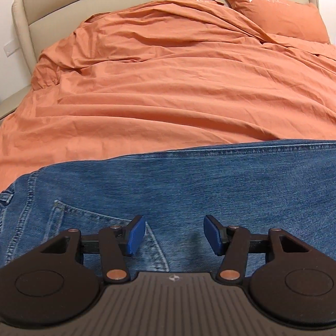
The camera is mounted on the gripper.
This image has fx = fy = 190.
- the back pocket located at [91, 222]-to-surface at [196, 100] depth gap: 13.9 cm
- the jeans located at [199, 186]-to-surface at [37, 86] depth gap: 42.1 cm
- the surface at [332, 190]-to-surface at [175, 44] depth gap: 38.4 cm
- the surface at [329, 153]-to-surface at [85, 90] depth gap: 21.4 cm
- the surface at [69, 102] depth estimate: 41.1 cm
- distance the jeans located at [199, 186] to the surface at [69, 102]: 38.1 cm
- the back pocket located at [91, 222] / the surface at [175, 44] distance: 63.3 cm
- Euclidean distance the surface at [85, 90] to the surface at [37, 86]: 43.9 cm
